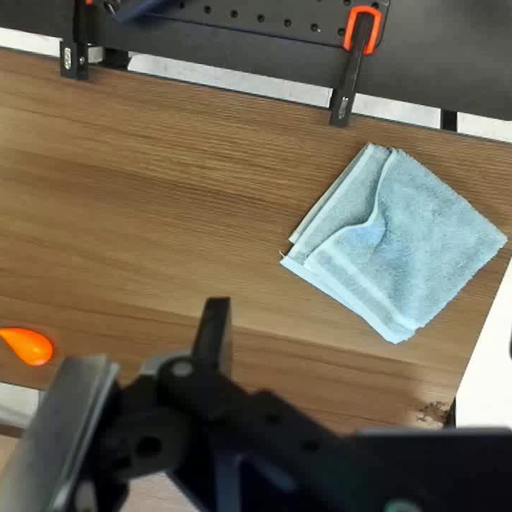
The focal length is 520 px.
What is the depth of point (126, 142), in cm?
56.6
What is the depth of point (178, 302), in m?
0.645
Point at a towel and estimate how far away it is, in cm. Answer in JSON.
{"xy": [422, 235], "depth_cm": 55.3}
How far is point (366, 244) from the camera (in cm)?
57.1
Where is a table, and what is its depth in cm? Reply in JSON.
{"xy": [117, 199], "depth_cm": 59.5}
